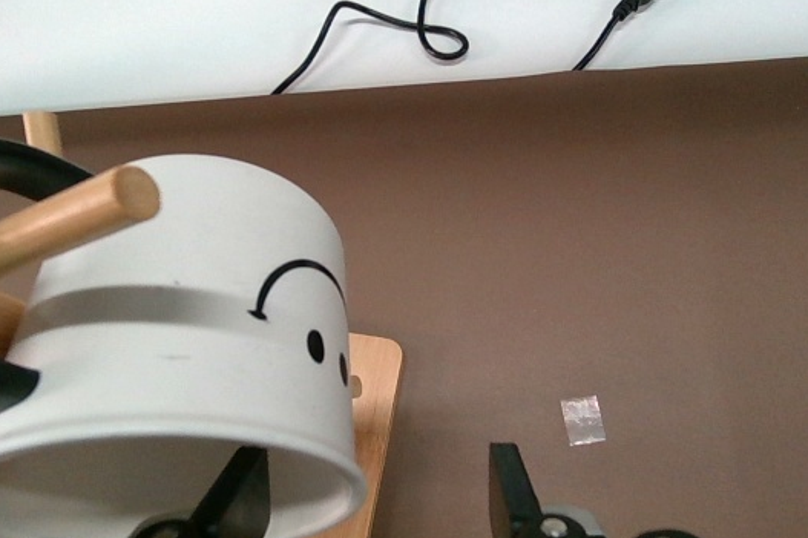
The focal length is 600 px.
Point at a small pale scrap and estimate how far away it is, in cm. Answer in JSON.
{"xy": [583, 414], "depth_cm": 39.1}
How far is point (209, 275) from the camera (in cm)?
13.9
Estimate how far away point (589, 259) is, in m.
0.433
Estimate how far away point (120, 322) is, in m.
0.128
